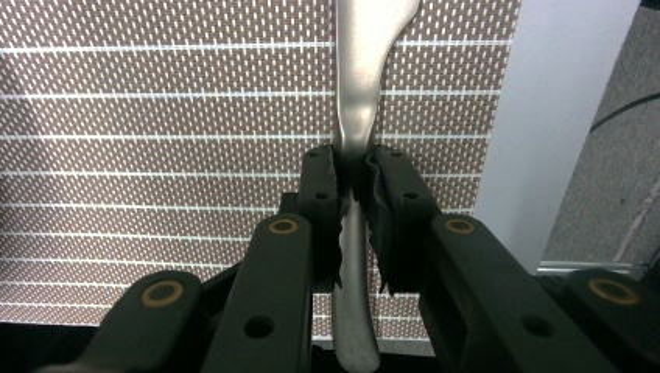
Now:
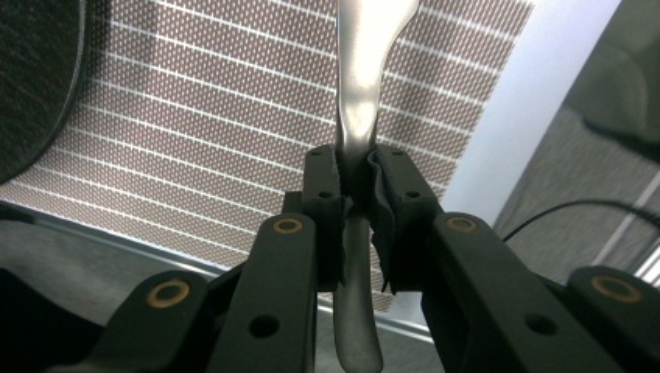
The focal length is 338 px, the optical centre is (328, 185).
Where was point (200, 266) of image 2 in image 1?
hidden
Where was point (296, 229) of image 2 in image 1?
on the gripper
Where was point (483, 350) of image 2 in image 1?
on the gripper
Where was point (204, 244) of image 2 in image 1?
hidden
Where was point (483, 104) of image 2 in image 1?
[507, 43]
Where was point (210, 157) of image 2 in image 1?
[165, 221]
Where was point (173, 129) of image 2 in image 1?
[107, 202]
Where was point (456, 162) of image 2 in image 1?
[487, 137]
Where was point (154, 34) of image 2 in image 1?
[24, 95]
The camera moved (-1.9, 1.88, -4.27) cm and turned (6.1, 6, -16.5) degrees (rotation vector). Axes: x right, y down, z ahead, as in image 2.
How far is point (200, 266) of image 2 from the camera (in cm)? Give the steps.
Match in image 1: hidden, so can't triangulate
Depth ≈ 17.8 cm
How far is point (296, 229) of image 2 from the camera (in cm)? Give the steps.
Match in image 1: it moves with the camera, so can't triangulate
Depth ≈ 7.5 cm
